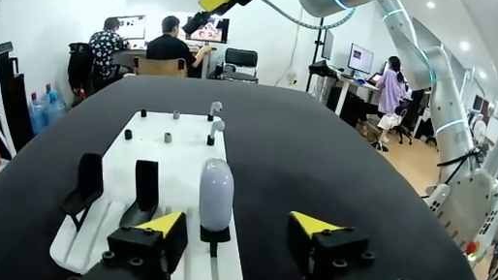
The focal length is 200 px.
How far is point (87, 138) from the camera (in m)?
0.256
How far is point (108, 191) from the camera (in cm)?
17.1
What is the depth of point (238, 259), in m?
0.139
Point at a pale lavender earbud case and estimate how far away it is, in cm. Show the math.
Position in the image: (216, 190)
Endpoints: (199, 195), (233, 195)
Apparent size = 233 − 199 = 34 px
True size ≈ 2.2 cm
Distance = focal length × true size / apparent size = 200 × 2.2 / 34 = 12.9 cm
